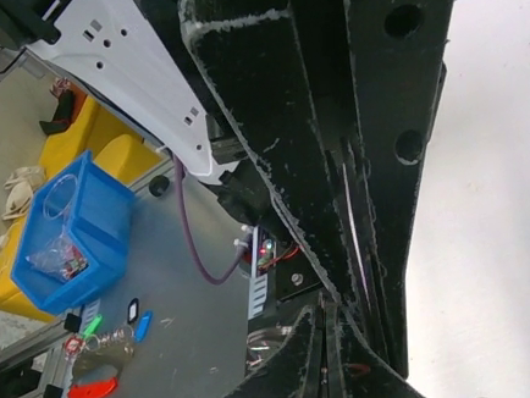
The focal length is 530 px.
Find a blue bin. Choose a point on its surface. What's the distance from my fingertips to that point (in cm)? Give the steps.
Where the fingertips would meet: pixel (325, 315), depth ≈ 14.9 cm
Blue bin: pixel (90, 198), depth ≈ 87.2 cm
Ahead = object depth - fingertip depth = 87.2 - 14.9 = 72.3 cm
Right of the fingertips ≈ -39.7 cm
Down from the fingertips ≈ -10.8 cm
Total distance = sqrt(ahead^2 + right^2 + down^2) = sqrt(72.3^2 + (-39.7)^2 + (-10.8)^2) = 83.2 cm
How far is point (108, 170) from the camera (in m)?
2.415
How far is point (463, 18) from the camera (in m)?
0.671
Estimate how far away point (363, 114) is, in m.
0.119
